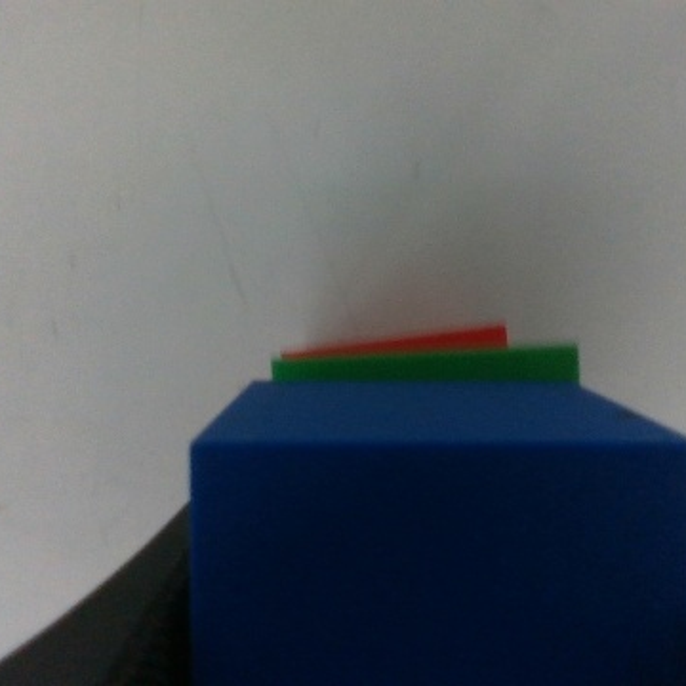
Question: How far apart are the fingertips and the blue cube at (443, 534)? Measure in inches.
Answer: 0.8 inches.

